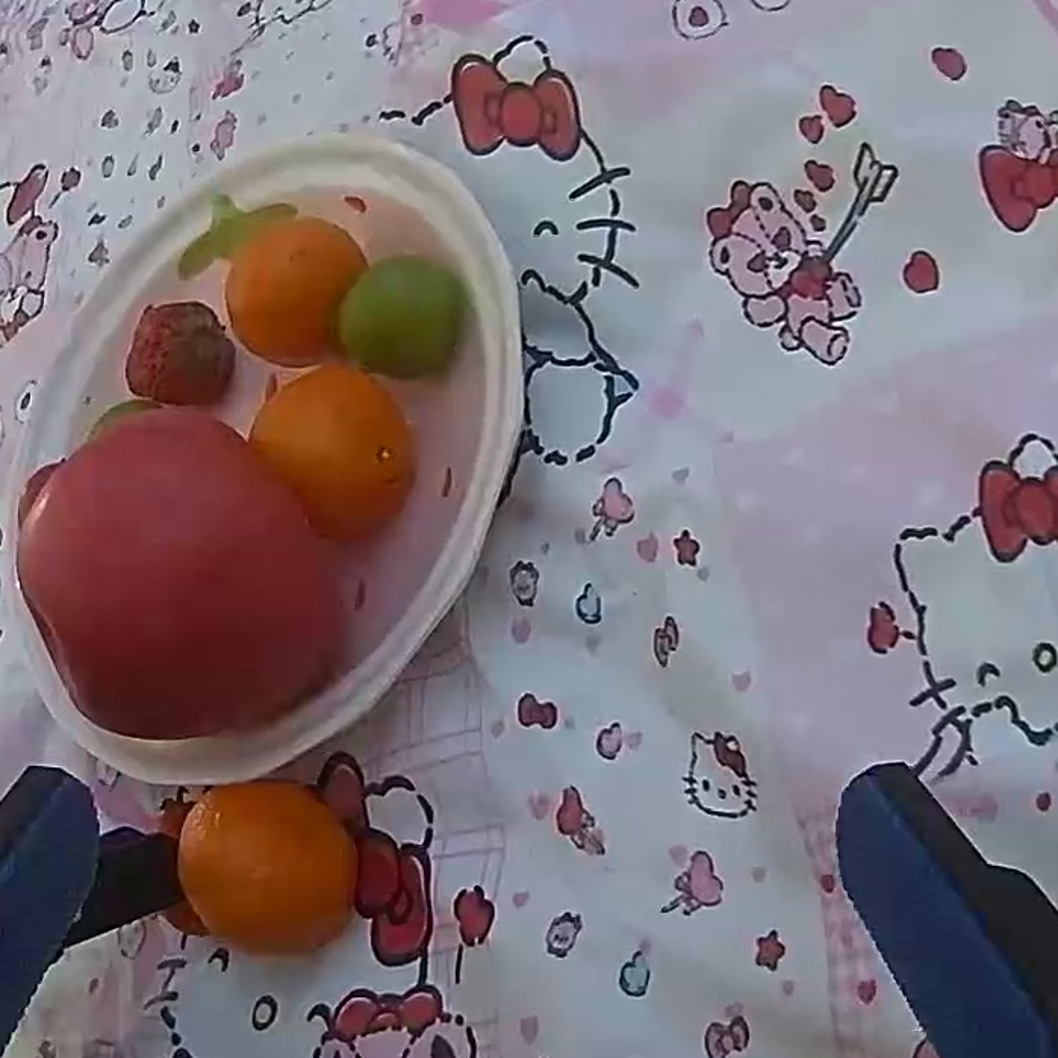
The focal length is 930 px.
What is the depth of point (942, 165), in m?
0.180
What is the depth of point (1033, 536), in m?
0.149
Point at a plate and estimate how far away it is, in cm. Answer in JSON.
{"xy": [397, 200], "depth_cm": 26.0}
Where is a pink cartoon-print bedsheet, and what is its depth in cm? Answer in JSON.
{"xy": [1052, 43], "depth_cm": 16.2}
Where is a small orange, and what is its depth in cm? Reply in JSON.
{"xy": [330, 432], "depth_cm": 22.5}
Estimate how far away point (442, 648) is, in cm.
22.3
